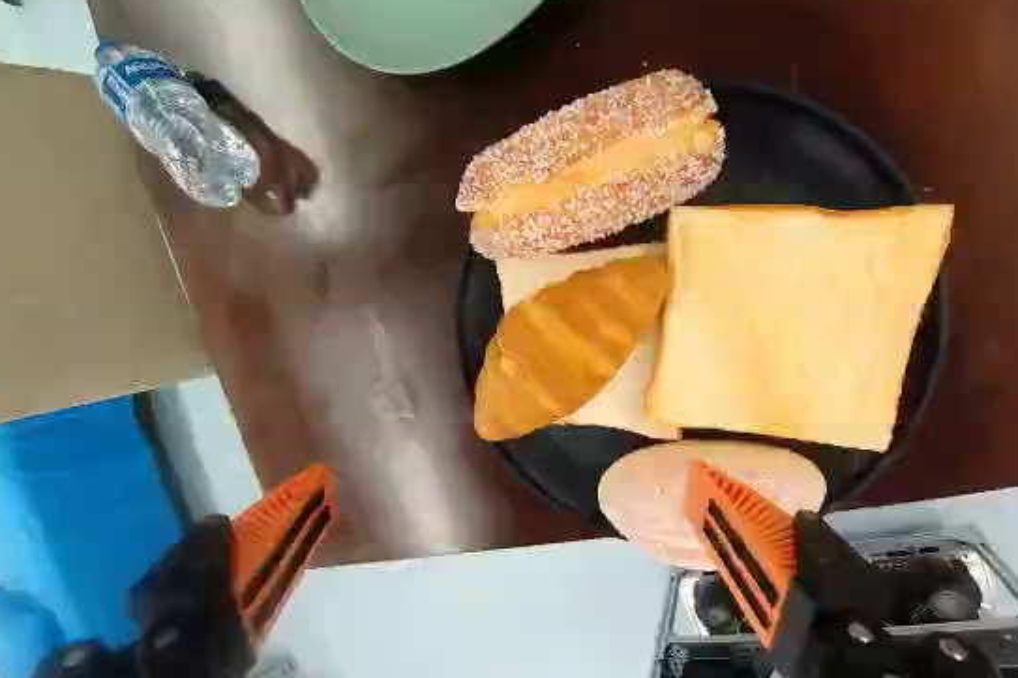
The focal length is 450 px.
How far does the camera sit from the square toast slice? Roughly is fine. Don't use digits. twenty centimetres
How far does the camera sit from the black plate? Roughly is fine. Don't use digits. twenty centimetres
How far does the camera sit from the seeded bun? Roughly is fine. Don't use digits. twenty centimetres
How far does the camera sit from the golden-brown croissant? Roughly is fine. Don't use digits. twenty-two centimetres
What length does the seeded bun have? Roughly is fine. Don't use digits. twelve centimetres
